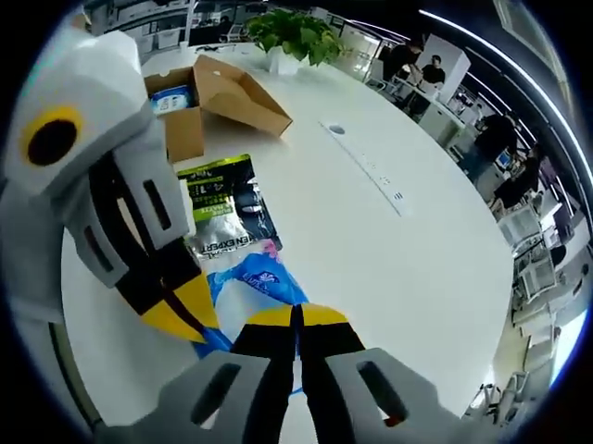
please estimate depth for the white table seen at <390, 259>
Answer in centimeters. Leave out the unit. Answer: 25.5
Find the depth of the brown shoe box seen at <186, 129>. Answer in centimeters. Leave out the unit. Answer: 22.7
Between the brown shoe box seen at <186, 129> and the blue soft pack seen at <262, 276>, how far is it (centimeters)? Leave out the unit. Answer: 23.4
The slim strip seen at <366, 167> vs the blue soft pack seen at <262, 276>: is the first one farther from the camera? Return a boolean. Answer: true
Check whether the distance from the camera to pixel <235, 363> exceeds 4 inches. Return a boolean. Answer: false
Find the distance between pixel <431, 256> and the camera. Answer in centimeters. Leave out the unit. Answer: 27.7
